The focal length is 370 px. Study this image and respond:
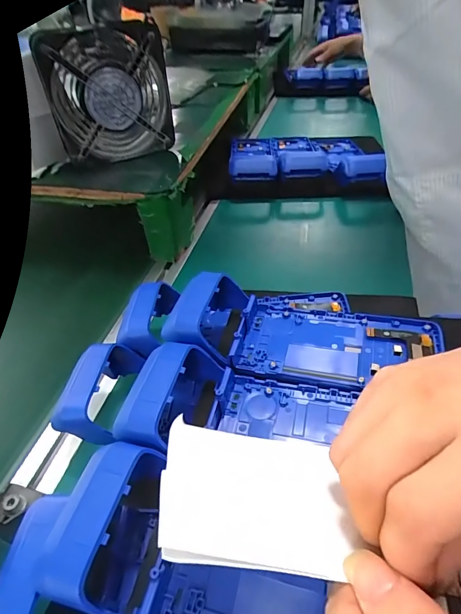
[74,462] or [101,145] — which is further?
[101,145]

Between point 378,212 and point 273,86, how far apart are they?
0.76m

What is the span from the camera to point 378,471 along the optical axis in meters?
0.14

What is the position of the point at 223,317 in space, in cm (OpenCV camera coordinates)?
(-0.7, 1.1, 39.4)

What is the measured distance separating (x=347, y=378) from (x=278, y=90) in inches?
42.33

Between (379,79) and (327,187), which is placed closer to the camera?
(379,79)

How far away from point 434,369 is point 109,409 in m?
0.30

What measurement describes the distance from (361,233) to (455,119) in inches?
7.53

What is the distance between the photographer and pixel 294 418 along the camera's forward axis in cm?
27.3

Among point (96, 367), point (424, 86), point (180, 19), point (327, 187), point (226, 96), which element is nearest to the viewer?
point (96, 367)

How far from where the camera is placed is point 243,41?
3.399ft

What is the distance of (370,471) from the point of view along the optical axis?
14.2 centimetres

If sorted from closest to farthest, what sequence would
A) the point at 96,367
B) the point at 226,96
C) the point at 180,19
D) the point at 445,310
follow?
the point at 96,367 < the point at 445,310 < the point at 226,96 < the point at 180,19

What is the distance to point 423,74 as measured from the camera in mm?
401

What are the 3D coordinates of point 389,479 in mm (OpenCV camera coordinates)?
(59, 64, 137)

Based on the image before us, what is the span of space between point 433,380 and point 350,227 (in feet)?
1.57

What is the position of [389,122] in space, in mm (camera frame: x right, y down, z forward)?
(195, -227, 456)

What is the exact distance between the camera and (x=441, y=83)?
40.3 centimetres

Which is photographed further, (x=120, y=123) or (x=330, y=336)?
(x=120, y=123)

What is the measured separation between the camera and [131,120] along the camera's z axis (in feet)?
1.60

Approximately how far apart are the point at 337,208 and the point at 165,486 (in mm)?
556

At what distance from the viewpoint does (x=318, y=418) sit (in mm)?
271

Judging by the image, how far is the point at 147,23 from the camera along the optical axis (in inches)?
17.17
